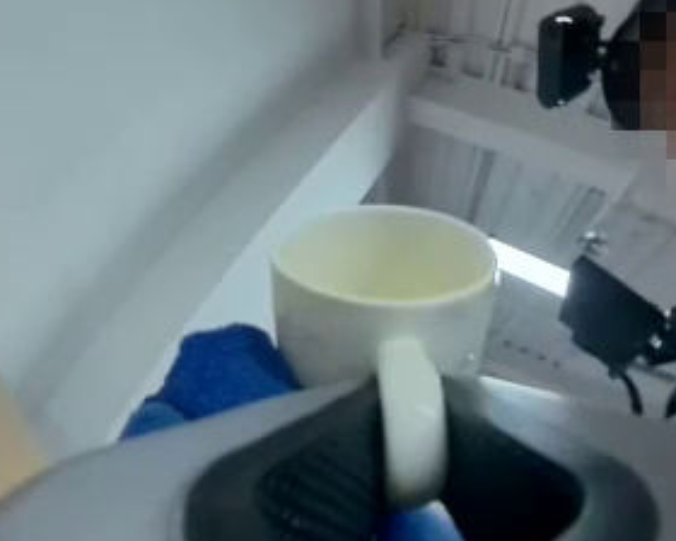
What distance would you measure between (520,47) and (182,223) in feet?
5.685

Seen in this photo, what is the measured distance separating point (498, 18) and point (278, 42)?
1.116 m

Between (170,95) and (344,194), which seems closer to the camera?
(170,95)

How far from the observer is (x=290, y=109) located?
135.0 centimetres

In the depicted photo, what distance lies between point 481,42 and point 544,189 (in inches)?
42.11

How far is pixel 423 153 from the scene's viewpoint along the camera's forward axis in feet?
7.937

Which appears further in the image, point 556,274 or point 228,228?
point 556,274

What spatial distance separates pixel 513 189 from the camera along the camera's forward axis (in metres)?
2.262

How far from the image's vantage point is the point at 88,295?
0.977m

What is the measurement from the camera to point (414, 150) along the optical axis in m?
2.442

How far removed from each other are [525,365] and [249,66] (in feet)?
13.746

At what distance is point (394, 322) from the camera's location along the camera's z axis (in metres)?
0.113

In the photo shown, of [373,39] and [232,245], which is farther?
[373,39]

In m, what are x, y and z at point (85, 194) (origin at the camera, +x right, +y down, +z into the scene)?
(-0.647, -0.169, 0.836)

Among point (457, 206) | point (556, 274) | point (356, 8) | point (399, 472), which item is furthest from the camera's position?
point (457, 206)

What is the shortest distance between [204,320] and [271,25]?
97.4 centimetres

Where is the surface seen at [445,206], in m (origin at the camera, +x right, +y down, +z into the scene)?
(0.867, -0.507, 2.809)

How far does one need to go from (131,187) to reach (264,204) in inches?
16.61

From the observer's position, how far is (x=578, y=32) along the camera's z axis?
21.7cm

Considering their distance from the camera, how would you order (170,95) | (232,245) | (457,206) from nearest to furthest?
(170,95) → (232,245) → (457,206)

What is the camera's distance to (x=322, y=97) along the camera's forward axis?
56.01 inches

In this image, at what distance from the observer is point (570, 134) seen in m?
1.521

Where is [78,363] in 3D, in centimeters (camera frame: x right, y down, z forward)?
(-79.0, 30.5, 102.5)
